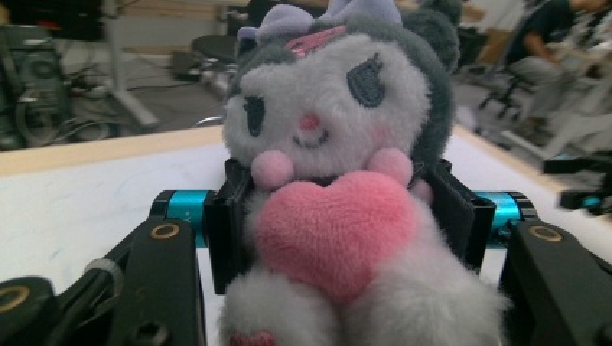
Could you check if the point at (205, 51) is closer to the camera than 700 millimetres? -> Nope.
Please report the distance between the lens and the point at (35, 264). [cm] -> 23.8 centimetres.
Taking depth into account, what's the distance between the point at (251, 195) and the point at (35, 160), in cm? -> 35.6 centimetres.
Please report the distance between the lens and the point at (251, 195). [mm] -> 90 millimetres.
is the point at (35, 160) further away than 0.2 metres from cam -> Yep.
